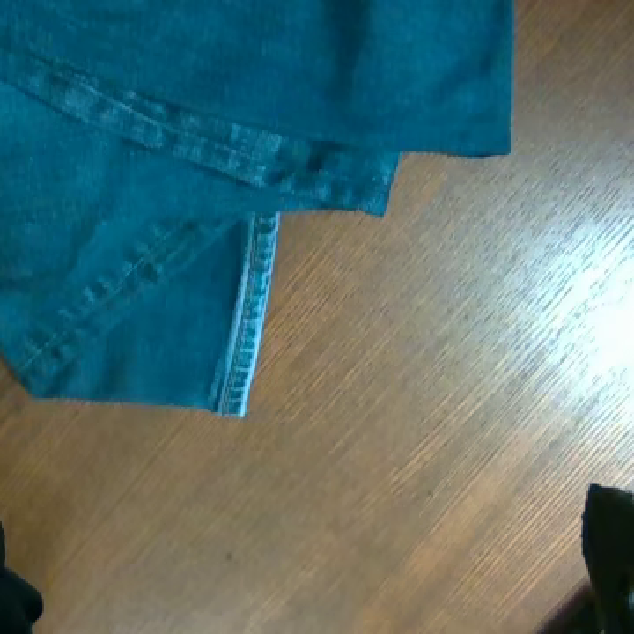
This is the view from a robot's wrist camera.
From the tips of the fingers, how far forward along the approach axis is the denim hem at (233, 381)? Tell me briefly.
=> 178 millimeters more.
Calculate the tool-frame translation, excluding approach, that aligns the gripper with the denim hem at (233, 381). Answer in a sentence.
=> Move the gripper 21 millimeters to the left and 80 millimeters down.
